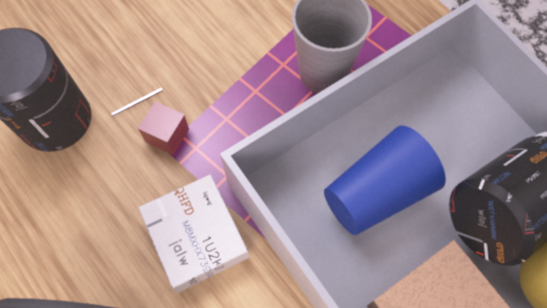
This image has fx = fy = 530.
| pixel column 542, row 236 depth (from camera) | 41.2 cm |
| range to the cup at pixel column 331, row 29 | 54.5 cm |
| the jar at pixel column 524, row 197 to pixel column 440, row 127 straight line | 15.2 cm |
| the box at pixel column 193, row 233 vs the jar at pixel column 524, row 197 closest | the jar |
